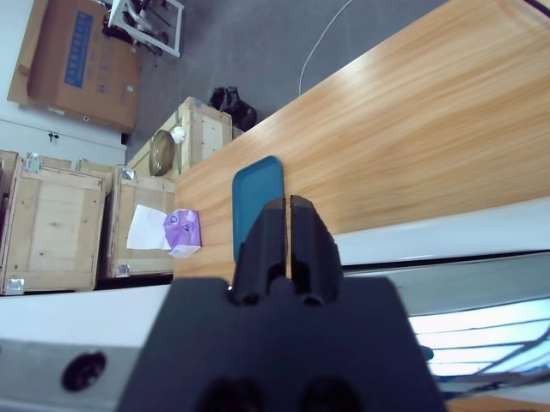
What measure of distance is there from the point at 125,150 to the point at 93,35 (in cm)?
168.9

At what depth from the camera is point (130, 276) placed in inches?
38.04

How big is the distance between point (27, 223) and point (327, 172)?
922 mm

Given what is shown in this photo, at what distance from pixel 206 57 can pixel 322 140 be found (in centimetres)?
260.4

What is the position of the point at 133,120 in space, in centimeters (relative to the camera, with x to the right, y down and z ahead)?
(-229.9, -151.1, 393.6)

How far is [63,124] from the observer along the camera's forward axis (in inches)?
139.38

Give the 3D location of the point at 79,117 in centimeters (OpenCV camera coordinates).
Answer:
(-286.8, -143.0, 356.3)

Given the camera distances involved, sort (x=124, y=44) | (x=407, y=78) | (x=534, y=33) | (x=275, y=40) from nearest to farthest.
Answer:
(x=534, y=33), (x=407, y=78), (x=275, y=40), (x=124, y=44)

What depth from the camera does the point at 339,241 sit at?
0.617 ft

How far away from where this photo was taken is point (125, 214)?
3.214ft

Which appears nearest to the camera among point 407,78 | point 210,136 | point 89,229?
point 407,78

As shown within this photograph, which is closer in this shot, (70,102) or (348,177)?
(348,177)

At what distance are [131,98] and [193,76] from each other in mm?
1975

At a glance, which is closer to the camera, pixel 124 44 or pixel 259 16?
pixel 259 16

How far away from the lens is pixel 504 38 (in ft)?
0.948

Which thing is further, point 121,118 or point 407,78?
point 121,118

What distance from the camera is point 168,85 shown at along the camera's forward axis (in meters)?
3.107

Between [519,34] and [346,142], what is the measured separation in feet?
0.786

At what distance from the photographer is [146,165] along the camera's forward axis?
163.7 centimetres

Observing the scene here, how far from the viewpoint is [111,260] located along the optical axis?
0.919 meters

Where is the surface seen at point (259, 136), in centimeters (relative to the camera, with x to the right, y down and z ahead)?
(-5.2, -19.1, 59.3)

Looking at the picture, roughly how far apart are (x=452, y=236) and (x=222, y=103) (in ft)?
5.809

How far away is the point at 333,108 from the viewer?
0.455 meters
